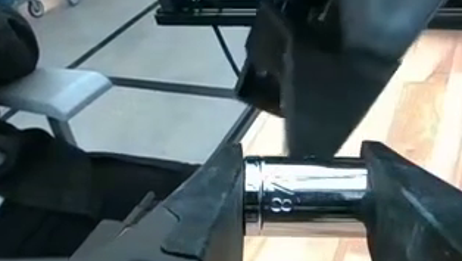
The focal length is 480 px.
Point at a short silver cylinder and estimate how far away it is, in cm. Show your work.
Pixel: (303, 193)
Edges: (246, 195), (361, 199)
Size in the image = sqrt((361 - 246)^2 + (199 - 195)^2) = 115 px
Actual size: about 2.3 cm
Depth = focal length * actual size / size in the image = 480 * 2.3 / 115 = 9.6 cm
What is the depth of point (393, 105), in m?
0.484
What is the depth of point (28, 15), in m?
3.376
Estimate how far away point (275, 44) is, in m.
0.177
